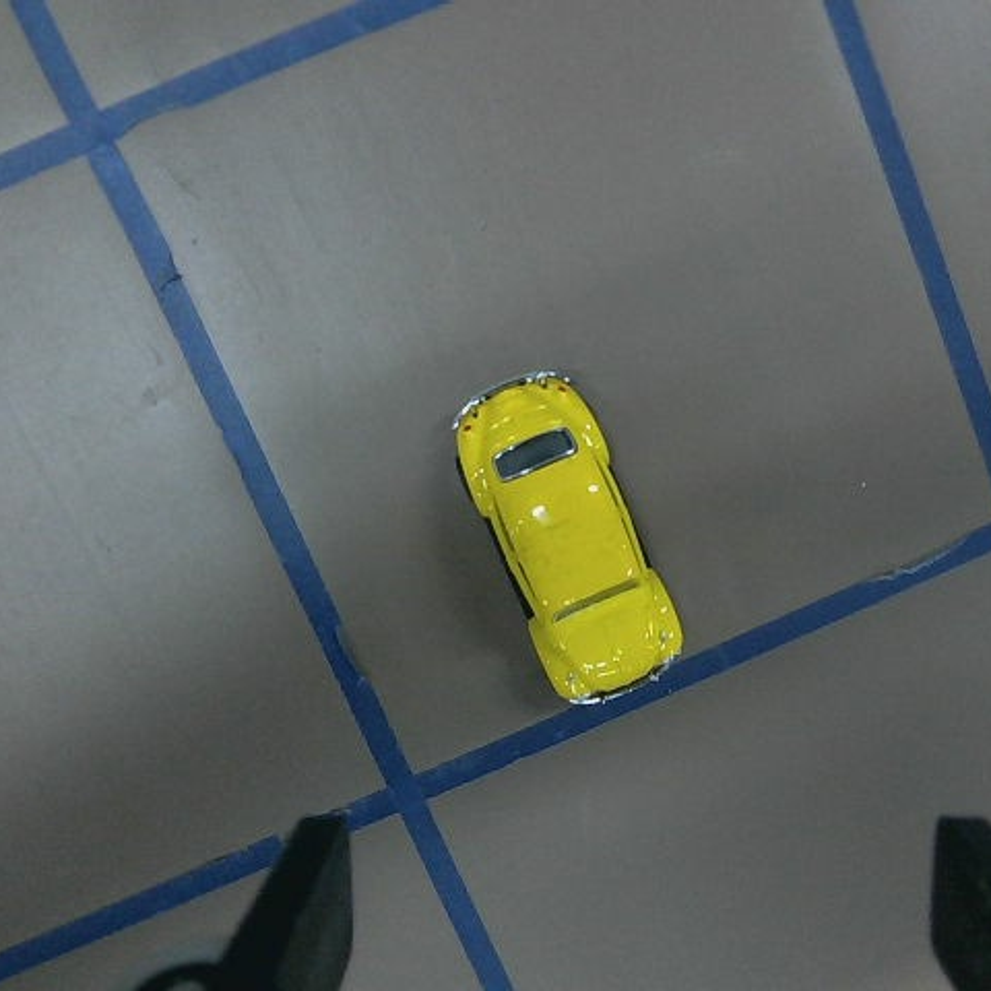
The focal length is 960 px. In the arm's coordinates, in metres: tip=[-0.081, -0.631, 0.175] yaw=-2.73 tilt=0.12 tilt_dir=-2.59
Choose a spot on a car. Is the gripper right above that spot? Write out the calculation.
Car: pixel (533, 449)
Spot straight below the gripper: (548, 634)
Gap right in the picture ≈ -0.004 m
Gap up in the picture ≈ 0.060 m
Picture right, in the arm's axes = (cos(yaw), sin(yaw)) = (cos(-2.73), sin(-2.73)) = (-0.916, -0.400)
Picture up, in the arm's axes = (-sin(yaw), cos(yaw)) = (0.400, -0.916)
Move = gap right × picture right + gap up × picture up = -0.004 × (-0.916, -0.400) + 0.060 × (0.400, -0.916) = (0.028, -0.053) m
Goal = tip + move = (-0.081, -0.631) + (0.028, -0.053) = (-0.053, -0.684) m
Distance to move = √(0.028² + (-0.053)²) = 0.060 m
Lined up (within 0.02 m)? 0.060 ≥ 0.02, so no
